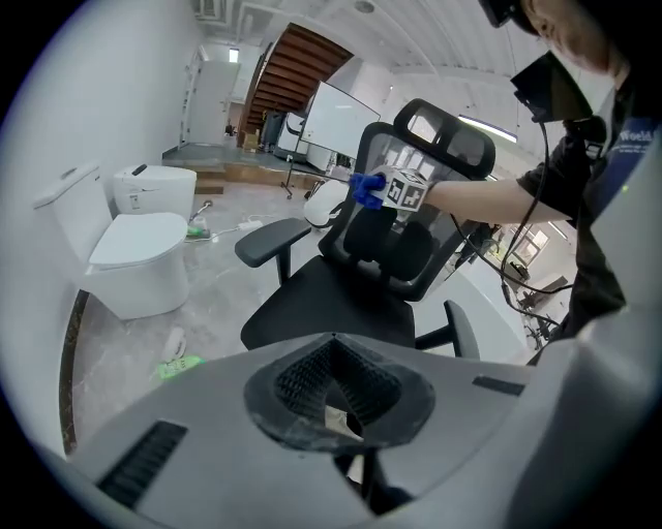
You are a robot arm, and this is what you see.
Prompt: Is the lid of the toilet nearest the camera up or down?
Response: The lid is down.

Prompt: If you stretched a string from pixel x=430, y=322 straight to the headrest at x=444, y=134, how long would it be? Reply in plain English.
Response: approx 1.250 m

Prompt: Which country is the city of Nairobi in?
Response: Nairobi is in Kenya.

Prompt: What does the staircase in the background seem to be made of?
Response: The staircase looks like it is made of brown wood.

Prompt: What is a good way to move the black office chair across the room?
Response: Hold it by the backrest and push it slowly, keeping it from tipping.

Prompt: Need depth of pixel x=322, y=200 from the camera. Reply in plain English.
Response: 1.529 m.

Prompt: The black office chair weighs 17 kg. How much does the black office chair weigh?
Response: The black office chair weighs 17 kg.

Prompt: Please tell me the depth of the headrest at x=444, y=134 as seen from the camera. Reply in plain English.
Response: It's roughly 0.385 m from the lens.

